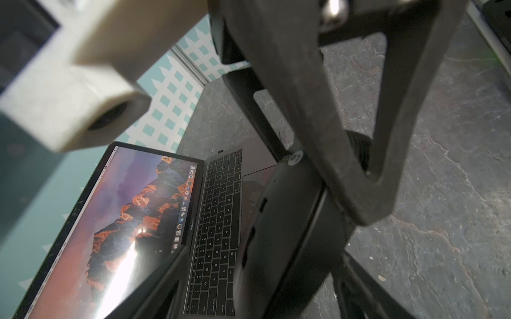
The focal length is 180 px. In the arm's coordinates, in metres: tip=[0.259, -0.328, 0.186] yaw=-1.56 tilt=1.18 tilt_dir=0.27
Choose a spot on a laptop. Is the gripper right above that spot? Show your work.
Laptop: at (160, 204)
Where the gripper would land: (334, 278)
Offset right in the image ≈ -0.304 m
Offset up in the image ≈ 0.128 m
Image right, in the arm's axes = (cos(yaw), sin(yaw)) = (cos(-1.56), sin(-1.56)) = (0.011, -1.000)
Image up, in the arm's axes = (-sin(yaw), cos(yaw)) = (1.000, 0.011)
Move = offset right · image right + offset up · image up = -0.304 · (0.011, -1.000) + 0.128 · (1.000, 0.011) = (0.125, 0.305) m
Target = tip + move = (0.259, -0.328) + (0.125, 0.305) = (0.384, -0.023) m
Distance to move = √(0.125² + 0.305²) = 0.330 m
Lined up (within 0.02 m)? 0.330 ≥ 0.02, so no
